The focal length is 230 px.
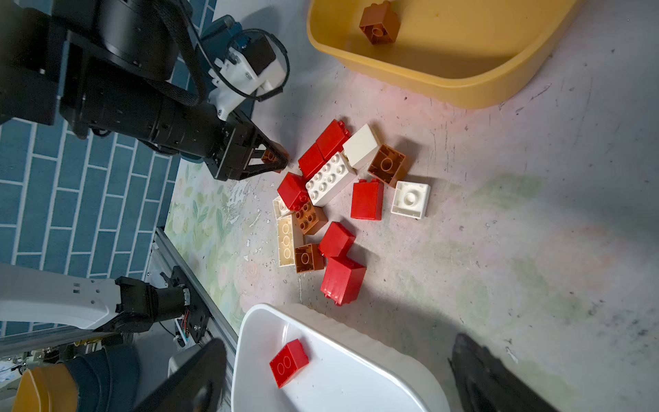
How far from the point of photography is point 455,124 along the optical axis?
0.738ft

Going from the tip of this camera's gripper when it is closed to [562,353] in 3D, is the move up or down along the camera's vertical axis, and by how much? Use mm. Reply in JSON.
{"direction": "down", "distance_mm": 44}

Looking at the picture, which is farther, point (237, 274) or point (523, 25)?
point (237, 274)

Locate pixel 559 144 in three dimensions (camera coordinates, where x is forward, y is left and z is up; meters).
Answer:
(0.179, -0.176, 0.049)

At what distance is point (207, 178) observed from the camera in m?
0.533

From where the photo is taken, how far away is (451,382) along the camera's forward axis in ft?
0.673

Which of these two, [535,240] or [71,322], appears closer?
[535,240]

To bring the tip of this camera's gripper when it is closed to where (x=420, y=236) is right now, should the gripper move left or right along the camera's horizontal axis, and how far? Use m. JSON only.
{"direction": "right", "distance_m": 0.089}

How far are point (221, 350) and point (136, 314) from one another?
0.460m

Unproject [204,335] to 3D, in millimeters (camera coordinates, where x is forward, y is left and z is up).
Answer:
(470, 259, -233)

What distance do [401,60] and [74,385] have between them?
94.6cm

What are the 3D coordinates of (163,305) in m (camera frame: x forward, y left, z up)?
(0.465, 0.338, -0.174)

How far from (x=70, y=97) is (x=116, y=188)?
55.7cm

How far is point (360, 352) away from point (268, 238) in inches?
9.23

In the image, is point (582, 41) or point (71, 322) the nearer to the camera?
point (582, 41)

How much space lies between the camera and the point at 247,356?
0.975 ft

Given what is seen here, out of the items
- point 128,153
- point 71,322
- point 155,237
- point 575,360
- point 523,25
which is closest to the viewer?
point 575,360

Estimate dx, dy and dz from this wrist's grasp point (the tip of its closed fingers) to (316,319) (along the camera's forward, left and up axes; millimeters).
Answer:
(165, 17, -61)

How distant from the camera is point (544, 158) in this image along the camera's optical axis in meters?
0.183

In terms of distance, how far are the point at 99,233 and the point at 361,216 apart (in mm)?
741

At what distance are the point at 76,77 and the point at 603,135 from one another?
1.283 ft

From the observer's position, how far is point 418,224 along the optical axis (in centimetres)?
23.6

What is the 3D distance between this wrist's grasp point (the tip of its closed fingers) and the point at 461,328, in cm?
16.4

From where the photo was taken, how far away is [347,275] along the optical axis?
0.245 meters

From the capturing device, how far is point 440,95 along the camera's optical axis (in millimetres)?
205

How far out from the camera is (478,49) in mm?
218

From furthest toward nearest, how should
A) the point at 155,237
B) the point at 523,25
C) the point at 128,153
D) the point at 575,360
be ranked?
1. the point at 155,237
2. the point at 128,153
3. the point at 523,25
4. the point at 575,360
